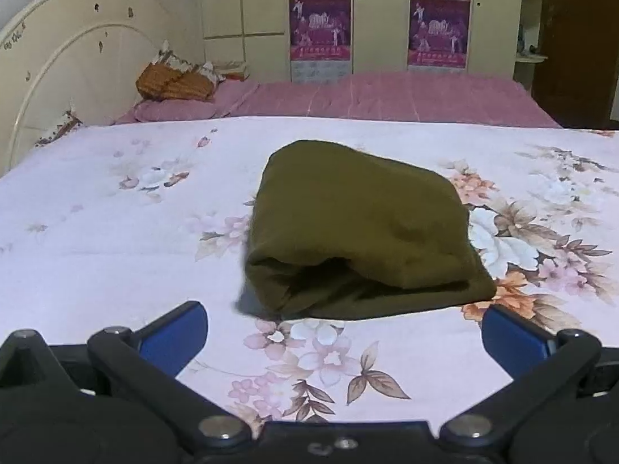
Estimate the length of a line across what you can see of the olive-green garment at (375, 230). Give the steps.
True span ≈ 21.0 cm
Edge pixels: (248, 229), (468, 232)
Span in pixels = √((468 − 248)² + (232 − 229)²) = 220 px
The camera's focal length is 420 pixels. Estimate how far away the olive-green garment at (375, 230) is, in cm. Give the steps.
Distance = focal length × true span ÷ span in pixels = 420 × 21.0 ÷ 220 = 40.1 cm
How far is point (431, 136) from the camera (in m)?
0.749
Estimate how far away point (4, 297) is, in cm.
33.3
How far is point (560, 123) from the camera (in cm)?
286.2
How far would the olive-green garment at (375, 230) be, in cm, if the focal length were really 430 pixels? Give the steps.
Distance = focal length × true span ÷ span in pixels = 430 × 21.0 ÷ 220 = 41.0 cm
